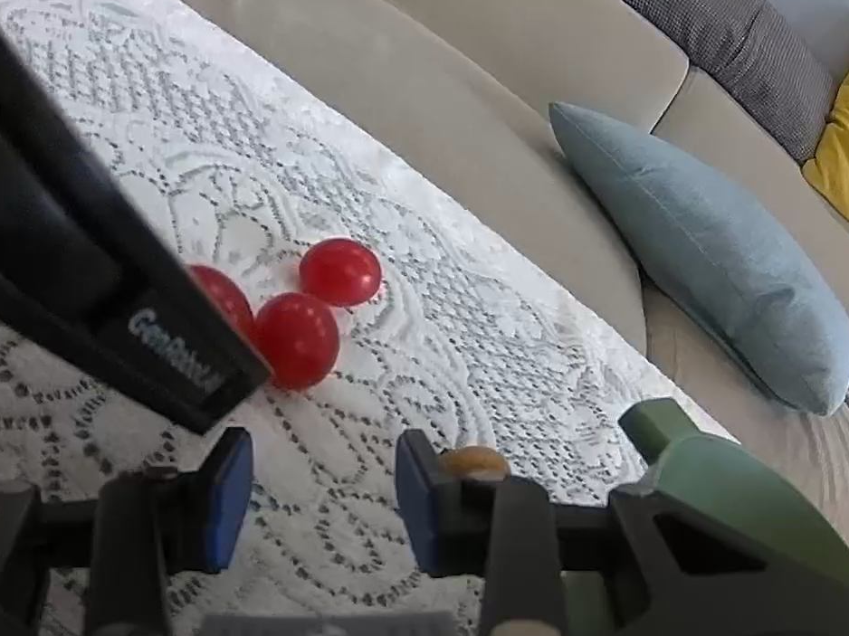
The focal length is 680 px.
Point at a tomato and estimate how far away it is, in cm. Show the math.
Pixel: (338, 268)
Endpoints: (299, 272), (381, 272)
Apparent span = 381 - 299 = 82 px
Actual span: about 3.3 cm
Distance = focal length * actual span / apparent span = 680 * 3.3 / 82 = 27.4 cm
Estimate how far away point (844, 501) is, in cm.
55.0
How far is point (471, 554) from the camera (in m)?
0.097
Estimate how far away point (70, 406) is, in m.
0.170
